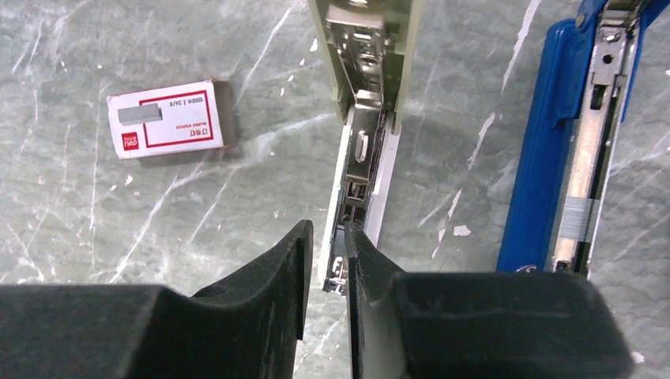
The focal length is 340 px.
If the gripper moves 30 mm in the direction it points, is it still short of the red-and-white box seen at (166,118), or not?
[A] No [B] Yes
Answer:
[B] Yes
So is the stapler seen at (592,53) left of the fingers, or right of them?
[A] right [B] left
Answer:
[A] right
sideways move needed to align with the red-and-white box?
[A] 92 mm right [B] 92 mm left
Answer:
[B] 92 mm left
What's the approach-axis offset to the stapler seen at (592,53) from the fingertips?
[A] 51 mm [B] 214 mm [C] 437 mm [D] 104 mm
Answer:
[A] 51 mm
